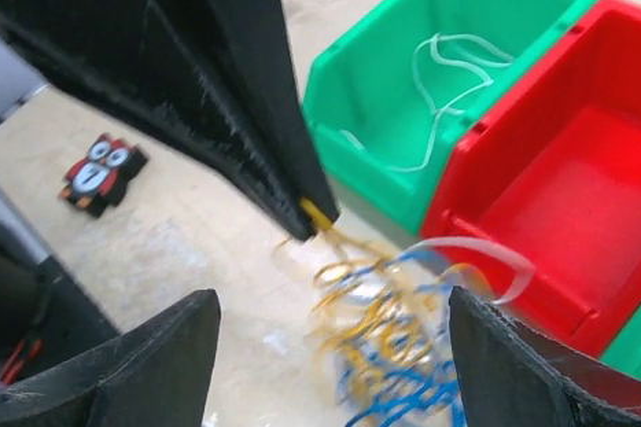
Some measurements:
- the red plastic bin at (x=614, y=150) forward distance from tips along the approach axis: 19.1 centimeters
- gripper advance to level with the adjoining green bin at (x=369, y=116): 25.5 centimeters
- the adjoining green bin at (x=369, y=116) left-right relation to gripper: right
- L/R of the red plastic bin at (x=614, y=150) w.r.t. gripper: right
